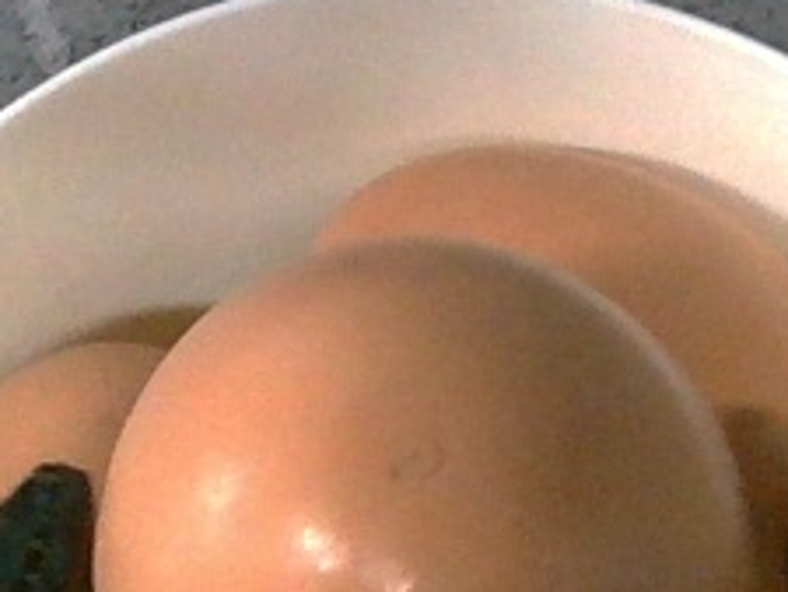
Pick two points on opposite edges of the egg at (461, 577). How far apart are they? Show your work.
True size ≈ 3.8 cm
Opposite edges: (96, 577), (747, 577)
Size in pixels = 747 - 96 = 651 px
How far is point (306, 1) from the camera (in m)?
0.129
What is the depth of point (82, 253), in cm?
13.5
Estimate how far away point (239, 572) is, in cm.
7.4
